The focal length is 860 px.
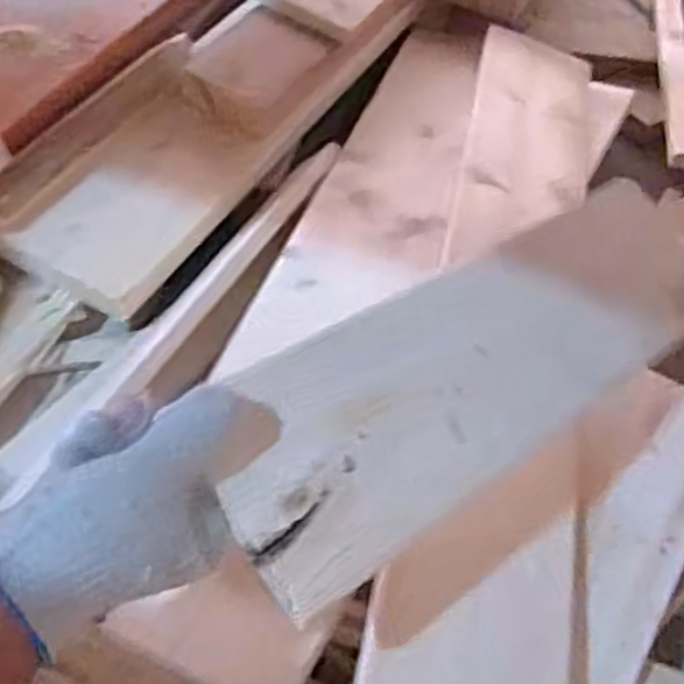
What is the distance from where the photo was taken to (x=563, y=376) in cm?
52.7

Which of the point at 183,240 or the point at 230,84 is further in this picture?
the point at 230,84

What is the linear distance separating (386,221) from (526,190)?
137 millimetres

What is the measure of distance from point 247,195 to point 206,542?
0.481 meters

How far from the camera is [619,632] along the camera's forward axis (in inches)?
20.84

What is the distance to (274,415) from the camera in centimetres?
43.1

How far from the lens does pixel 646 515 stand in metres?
0.585

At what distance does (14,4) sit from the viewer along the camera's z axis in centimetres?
92.4

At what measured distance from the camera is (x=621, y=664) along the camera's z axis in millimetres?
519

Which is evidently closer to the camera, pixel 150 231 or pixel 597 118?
pixel 150 231

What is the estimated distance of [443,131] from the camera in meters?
0.864

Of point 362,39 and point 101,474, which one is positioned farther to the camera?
point 362,39

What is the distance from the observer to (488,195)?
0.774m

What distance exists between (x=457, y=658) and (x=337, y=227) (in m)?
0.411

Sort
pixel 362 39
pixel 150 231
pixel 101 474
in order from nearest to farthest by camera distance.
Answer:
pixel 101 474 < pixel 150 231 < pixel 362 39

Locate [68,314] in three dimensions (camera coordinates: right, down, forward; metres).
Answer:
(-0.225, -0.021, 0.717)

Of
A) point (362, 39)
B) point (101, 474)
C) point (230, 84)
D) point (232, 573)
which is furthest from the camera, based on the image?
point (362, 39)

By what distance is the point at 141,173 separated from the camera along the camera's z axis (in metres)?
0.781

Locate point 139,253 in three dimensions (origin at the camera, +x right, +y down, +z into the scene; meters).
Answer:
(-0.168, -0.071, 0.727)

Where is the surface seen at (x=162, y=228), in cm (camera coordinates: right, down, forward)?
(-15.3, -9.4, 74.7)

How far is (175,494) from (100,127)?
503 millimetres

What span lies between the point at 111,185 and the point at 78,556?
468mm

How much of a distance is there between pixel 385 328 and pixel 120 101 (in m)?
0.440
